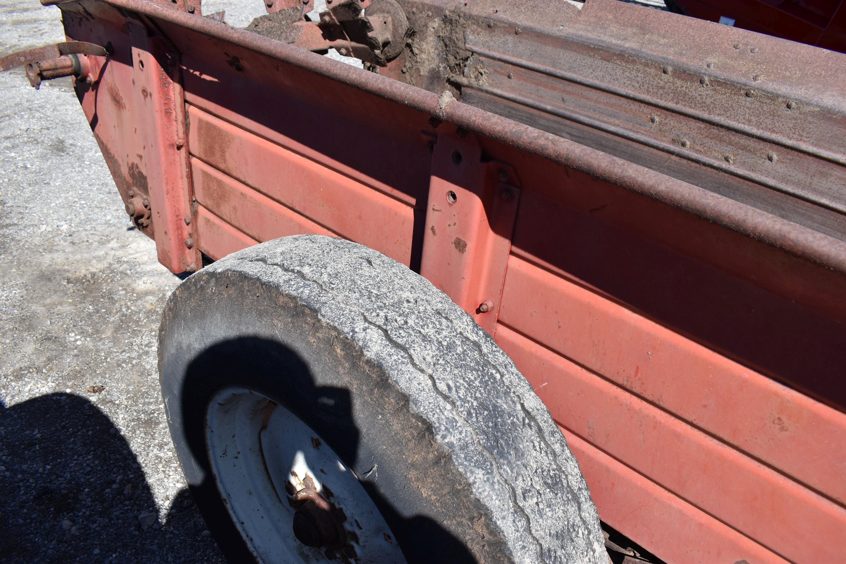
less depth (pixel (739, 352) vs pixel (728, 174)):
pixel (739, 352)
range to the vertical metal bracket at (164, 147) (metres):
1.46
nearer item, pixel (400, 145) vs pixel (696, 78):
pixel (400, 145)
